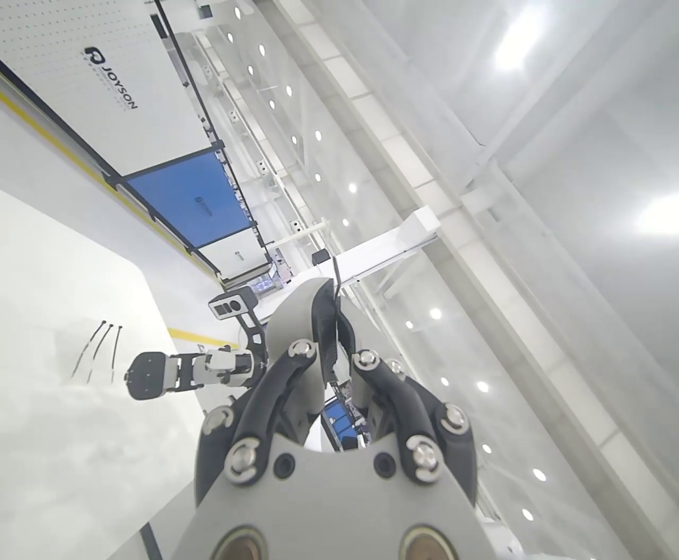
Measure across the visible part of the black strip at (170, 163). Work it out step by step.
Real size ≈ 83.2 cm
Edge pixels: (126, 180), (223, 143)
Size in pixels = √((223 − 126)² + (180 − 143)²) = 104 px
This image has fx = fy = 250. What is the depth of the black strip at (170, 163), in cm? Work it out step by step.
Distance = focal length × real size / size in pixels = 250 × 83.2 / 104 = 200.0 cm
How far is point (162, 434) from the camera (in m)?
0.48
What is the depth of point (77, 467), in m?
0.30
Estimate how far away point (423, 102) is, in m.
2.90
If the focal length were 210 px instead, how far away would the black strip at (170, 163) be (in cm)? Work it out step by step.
Distance = focal length × real size / size in pixels = 210 × 83.2 / 104 = 168.0 cm
